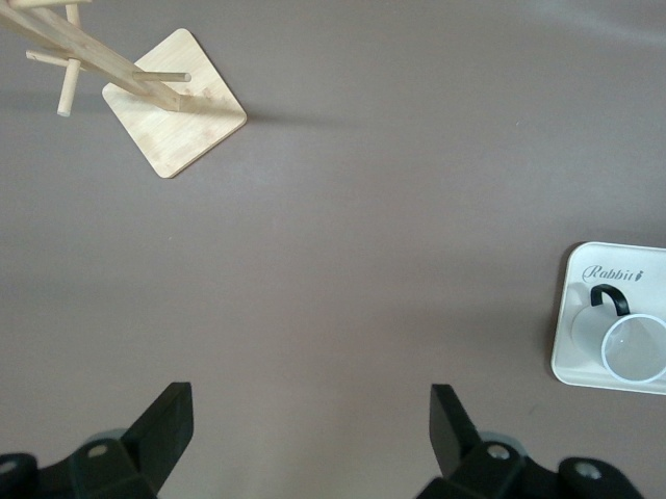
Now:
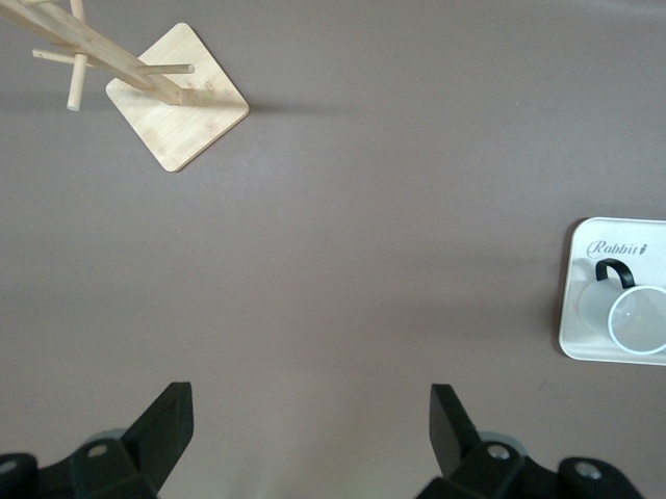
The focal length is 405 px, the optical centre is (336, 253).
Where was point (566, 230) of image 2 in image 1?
[563, 253]
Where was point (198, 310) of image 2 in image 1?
[186, 319]
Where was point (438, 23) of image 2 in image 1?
[441, 40]
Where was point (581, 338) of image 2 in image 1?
[573, 363]
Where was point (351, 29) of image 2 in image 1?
[353, 42]
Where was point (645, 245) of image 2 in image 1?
[641, 272]
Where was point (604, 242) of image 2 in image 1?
[600, 267]
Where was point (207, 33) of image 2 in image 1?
[208, 40]
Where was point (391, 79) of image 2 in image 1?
[392, 94]
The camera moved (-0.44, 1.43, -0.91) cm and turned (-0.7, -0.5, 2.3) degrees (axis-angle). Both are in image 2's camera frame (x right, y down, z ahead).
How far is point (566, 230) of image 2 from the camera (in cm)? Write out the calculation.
In image 1: (563, 253)
Lens distortion: small
With the camera's turn undone = (563, 253) rotated by (0.7, 0.5, -2.3) degrees = (567, 239)
Parallax in y = 239 − 230 = 9 px, too small to triangulate
Estimated depth ≈ 60.7 cm
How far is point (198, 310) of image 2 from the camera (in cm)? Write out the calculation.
In image 1: (186, 319)
Lens distortion: small
With the camera's turn undone = (186, 319) rotated by (0.7, 0.5, -2.3) degrees = (193, 320)
Parallax in y = 320 − 310 = 10 px
Pixels from centre = 320 − 253 = 67 px
Depth = (focal length × move down − pixels from centre × move ahead) ÷ parallax = (405 × 1.43 − 67 × (-0.91)) ÷ 10 = (579.15 − (-60.97)) ÷ 10 = 640.12 ÷ 10 = 64.0 cm
